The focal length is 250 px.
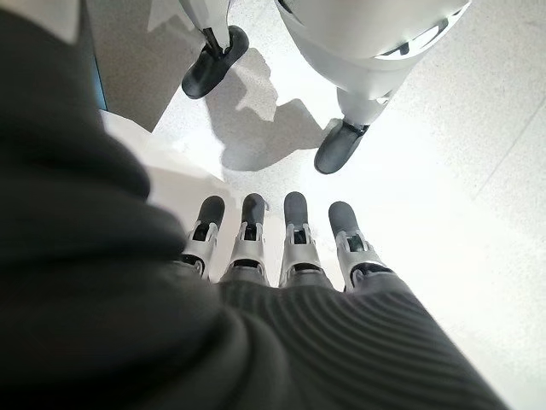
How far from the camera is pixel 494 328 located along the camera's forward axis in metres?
0.476

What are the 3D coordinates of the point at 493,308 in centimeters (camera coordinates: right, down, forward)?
(46.2, 19.7, 47.4)

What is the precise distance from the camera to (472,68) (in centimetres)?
45.2

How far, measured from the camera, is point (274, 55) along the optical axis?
505 millimetres

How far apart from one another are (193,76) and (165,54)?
95 mm

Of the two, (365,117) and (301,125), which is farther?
(301,125)

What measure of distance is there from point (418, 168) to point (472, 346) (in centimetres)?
36.4

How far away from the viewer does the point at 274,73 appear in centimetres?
50.8

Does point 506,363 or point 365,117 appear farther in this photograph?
point 506,363

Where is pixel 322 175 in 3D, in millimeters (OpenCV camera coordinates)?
(141, -61, 506)

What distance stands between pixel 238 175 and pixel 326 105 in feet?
0.724

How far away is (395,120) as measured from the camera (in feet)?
1.575

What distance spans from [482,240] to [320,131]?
366 mm

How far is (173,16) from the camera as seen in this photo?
1.754 feet

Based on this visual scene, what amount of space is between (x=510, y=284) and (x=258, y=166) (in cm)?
52.9

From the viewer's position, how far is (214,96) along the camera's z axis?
1.741 ft

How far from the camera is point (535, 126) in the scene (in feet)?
1.446

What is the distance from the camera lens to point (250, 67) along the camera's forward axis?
51.5 cm

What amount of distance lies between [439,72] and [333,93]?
0.630ft

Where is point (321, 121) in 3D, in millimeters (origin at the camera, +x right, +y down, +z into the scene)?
(137, -166, 499)
